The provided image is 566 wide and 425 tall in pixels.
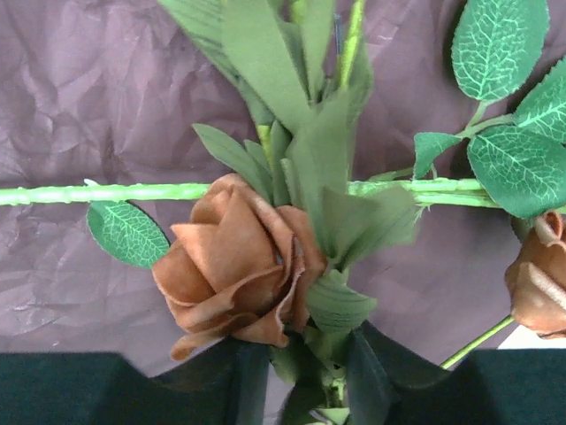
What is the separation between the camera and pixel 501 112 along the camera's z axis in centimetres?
13.2

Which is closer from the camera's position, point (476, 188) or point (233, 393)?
point (233, 393)

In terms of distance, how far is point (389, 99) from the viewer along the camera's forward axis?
0.125 m

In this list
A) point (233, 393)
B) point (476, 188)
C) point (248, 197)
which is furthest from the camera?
point (476, 188)

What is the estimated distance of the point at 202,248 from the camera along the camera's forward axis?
98 millimetres

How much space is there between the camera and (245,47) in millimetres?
97

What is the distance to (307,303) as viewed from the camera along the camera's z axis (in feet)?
0.332

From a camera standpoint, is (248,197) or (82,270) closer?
(248,197)

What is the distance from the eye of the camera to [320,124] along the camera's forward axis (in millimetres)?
95

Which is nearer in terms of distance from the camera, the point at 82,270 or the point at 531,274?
the point at 531,274

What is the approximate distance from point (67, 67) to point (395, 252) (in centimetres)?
12.5

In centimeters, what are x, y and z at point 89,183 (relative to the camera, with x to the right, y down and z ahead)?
(-5.7, -0.8, 11.7)

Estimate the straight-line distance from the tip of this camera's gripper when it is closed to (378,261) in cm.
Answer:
3.5

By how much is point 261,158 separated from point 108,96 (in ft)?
0.156

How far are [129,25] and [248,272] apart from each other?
0.246ft

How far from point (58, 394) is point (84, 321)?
124 mm

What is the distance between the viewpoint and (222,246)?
0.098 m

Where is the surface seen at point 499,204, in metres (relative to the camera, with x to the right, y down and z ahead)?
(0.074, -0.003, 0.125)

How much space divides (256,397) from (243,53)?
8.6 centimetres

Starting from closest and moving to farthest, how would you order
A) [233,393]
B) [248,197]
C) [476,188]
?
[233,393] < [248,197] < [476,188]

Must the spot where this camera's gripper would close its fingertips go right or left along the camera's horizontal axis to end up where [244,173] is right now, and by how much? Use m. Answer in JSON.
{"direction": "left", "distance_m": 0.020}

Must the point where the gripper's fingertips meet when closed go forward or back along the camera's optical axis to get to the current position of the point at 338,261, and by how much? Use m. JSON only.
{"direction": "back", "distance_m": 0.045}

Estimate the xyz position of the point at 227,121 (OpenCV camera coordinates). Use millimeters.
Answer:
(-17, -28, 122)

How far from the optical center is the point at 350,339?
0.348 feet

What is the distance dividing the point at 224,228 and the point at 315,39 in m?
0.055

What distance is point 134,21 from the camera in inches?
4.26

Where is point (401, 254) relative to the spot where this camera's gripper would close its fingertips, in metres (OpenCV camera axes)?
(0.039, -0.021, 0.006)
